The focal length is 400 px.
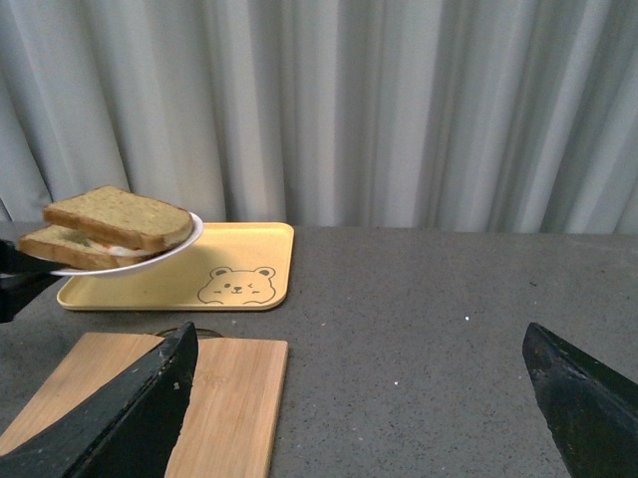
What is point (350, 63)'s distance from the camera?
60.5 cm

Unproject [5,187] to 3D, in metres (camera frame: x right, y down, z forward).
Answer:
(-0.558, -0.100, 0.699)

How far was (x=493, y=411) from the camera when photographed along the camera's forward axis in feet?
1.25

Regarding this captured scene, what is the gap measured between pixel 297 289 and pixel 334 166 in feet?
0.76

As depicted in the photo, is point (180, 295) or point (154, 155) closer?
point (180, 295)

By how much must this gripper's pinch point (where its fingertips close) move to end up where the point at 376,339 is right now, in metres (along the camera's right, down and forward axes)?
(0.059, 0.090, 0.370)

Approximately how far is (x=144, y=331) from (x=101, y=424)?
46.5 centimetres

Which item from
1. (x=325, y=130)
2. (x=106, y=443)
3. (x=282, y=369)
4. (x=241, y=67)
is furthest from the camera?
(x=325, y=130)

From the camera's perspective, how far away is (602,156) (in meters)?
0.63

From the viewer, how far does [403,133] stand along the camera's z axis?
2.133ft

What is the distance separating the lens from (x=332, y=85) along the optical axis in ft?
2.00

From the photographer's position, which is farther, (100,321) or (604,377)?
(100,321)

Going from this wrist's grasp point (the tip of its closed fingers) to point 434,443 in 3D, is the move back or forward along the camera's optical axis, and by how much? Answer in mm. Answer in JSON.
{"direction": "forward", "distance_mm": 253}

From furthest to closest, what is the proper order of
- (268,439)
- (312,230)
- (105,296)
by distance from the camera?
(312,230), (105,296), (268,439)

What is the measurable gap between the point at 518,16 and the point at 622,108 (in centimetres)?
21.7

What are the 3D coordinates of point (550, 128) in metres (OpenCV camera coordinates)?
(0.366, -0.183, 0.624)

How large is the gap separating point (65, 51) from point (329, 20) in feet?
1.25

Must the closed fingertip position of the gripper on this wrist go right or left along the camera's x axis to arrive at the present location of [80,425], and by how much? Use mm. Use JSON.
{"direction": "left", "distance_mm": 48}

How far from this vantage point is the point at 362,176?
28.18 inches

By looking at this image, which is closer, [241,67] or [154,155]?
[241,67]

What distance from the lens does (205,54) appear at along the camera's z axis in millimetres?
608

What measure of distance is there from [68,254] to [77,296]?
0.596ft

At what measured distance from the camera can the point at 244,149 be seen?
2.187ft

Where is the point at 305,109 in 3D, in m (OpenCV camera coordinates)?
(-0.023, -0.223, 0.655)

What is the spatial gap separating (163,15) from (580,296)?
69.7cm

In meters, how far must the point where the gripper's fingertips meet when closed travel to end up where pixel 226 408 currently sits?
0.31

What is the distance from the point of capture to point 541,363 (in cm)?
9.2
